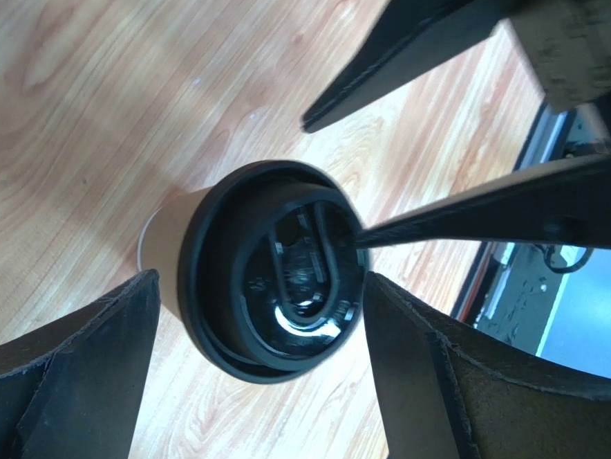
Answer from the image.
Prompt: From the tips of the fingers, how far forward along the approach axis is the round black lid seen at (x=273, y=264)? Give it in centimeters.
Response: 1.2 cm along the approach axis.

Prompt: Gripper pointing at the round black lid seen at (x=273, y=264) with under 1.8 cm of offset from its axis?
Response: yep

